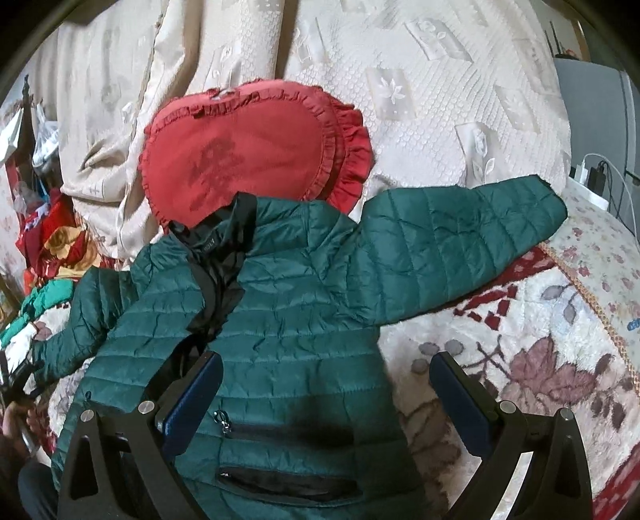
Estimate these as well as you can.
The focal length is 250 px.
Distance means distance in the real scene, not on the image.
Q: How far would I have to move to get from the point at column 391, row 449 to the point at column 487, row 103 in a straight line? Reply in plain English.
A: The distance is about 608 millimetres.
Q: What's the camera's distance to the point at column 485, row 364? Reply in plain English.
A: About 231 millimetres from the camera.
Q: So is the red heart-shaped ruffled pillow near column 240, row 148 further from the camera than 470 millimetres, would you say? Not visible? Then just say n/a.
A: no
Q: If I drew a straight line from the point at column 221, row 277 to the dark green quilted jacket near column 288, row 328, how long would it be? Reply in plain English. Not visible? Then just say n/a.
A: 154 millimetres or so.
